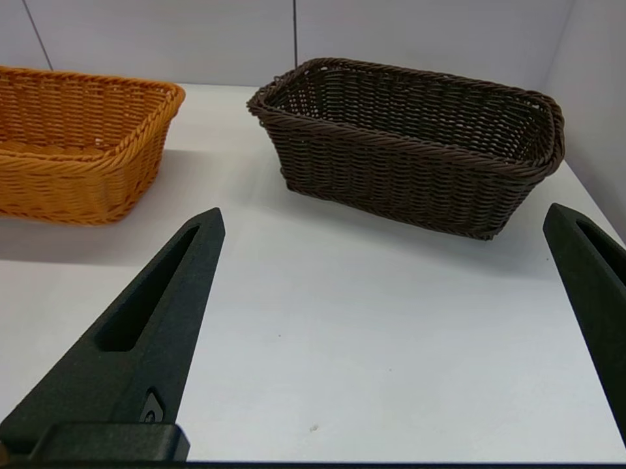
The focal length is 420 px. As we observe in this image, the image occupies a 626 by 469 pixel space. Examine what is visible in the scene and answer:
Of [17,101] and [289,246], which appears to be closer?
[289,246]

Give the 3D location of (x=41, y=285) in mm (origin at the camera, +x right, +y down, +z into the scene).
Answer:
(-223, 42, 364)

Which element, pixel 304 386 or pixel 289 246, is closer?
pixel 304 386

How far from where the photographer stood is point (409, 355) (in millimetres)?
300

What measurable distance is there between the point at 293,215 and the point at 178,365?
0.347 meters

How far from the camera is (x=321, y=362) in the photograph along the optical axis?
297 mm

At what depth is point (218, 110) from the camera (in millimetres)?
640

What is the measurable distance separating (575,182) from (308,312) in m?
0.370

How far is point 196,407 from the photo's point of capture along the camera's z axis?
0.901ft

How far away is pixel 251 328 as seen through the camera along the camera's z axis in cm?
32.3

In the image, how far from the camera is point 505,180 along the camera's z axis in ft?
1.062

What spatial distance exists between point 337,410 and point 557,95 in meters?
0.577

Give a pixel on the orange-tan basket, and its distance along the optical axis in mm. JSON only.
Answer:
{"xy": [44, 182], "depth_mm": 386}

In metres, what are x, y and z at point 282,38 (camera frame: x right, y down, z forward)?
(-0.046, -0.304, 0.656)

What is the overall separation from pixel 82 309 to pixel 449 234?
326 millimetres

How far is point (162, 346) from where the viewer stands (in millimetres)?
83

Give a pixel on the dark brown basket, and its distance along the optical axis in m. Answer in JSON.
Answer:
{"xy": [409, 163], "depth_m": 0.358}

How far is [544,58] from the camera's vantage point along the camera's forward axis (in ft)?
2.047

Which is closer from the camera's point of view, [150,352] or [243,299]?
[150,352]
